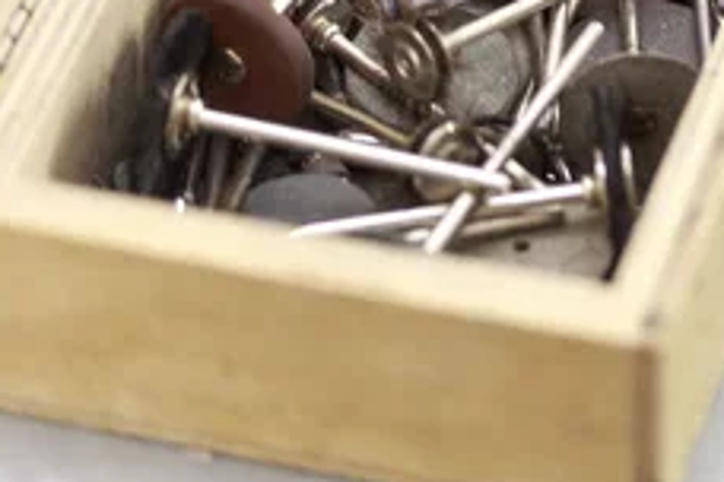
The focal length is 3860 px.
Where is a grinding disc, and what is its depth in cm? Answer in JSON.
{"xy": [465, 87], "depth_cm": 48.1}
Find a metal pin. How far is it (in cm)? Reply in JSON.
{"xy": [309, 141], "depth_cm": 45.7}
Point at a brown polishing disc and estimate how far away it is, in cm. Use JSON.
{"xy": [249, 55], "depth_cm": 46.0}
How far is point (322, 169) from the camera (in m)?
0.469
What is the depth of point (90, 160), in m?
0.451
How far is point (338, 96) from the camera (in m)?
0.476
